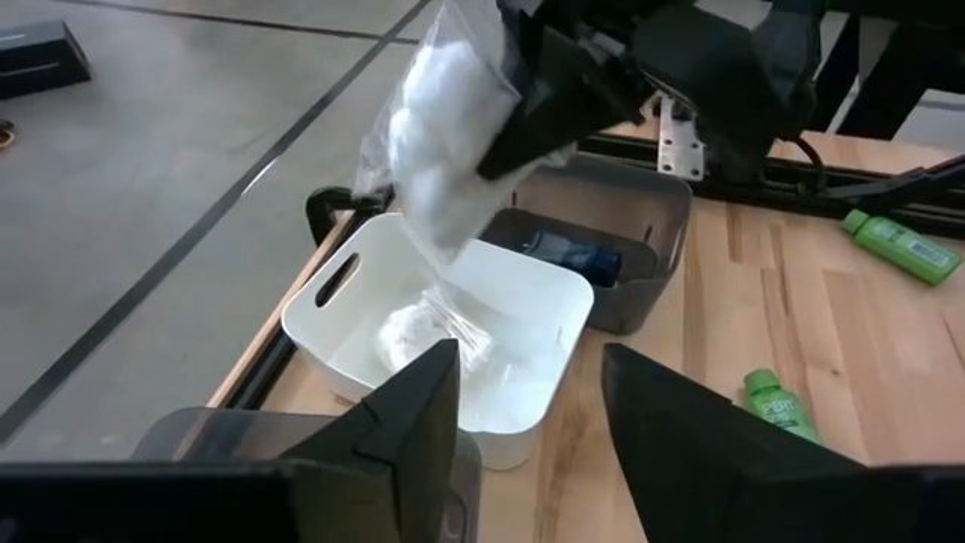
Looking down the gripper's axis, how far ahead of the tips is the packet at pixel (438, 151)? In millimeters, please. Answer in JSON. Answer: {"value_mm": 143}
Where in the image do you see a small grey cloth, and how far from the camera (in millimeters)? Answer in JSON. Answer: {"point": null, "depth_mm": null}
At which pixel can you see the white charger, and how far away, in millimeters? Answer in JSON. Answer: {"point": null, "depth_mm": null}
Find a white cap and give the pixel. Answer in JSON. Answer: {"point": null}
